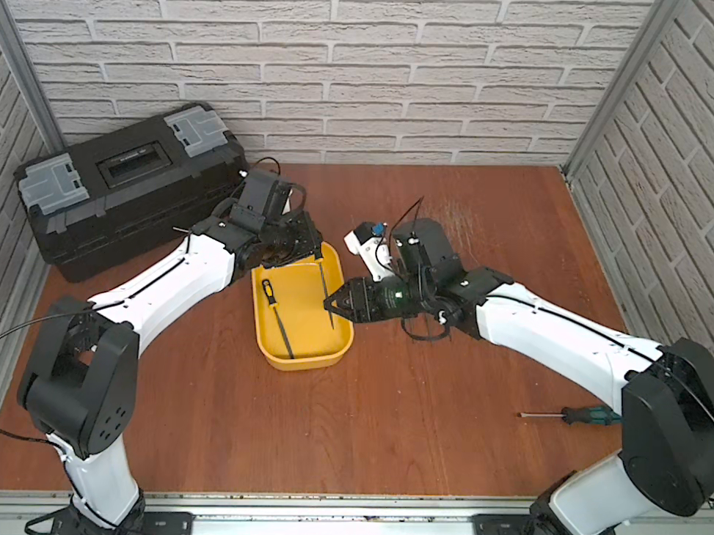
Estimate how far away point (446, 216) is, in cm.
114.6
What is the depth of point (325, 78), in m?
1.093
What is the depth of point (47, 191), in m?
0.942
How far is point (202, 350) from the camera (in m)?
0.946
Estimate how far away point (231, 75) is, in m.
1.090
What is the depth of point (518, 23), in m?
1.004
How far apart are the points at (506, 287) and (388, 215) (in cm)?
53.3
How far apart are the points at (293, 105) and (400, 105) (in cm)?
23.0
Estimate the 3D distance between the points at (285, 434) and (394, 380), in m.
0.209
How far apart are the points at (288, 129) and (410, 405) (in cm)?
63.3
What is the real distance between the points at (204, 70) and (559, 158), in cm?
84.3
